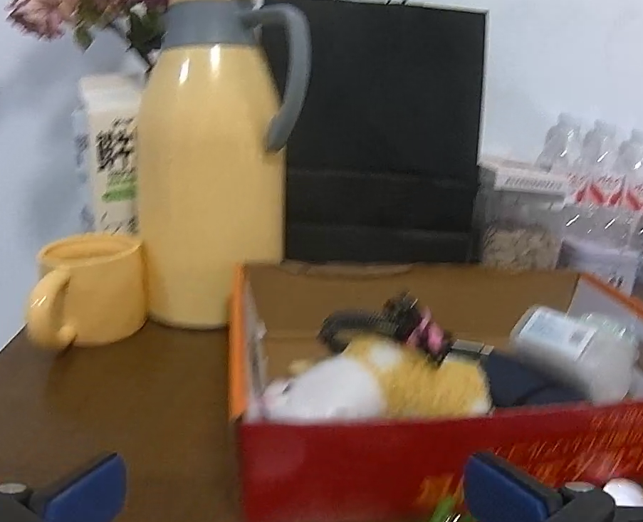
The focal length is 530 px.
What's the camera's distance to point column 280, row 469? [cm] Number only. 23
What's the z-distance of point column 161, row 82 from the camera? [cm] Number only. 43
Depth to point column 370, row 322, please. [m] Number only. 0.33
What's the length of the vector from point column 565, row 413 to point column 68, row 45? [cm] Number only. 72
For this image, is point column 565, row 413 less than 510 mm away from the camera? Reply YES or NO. YES
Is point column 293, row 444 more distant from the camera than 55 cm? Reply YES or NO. NO
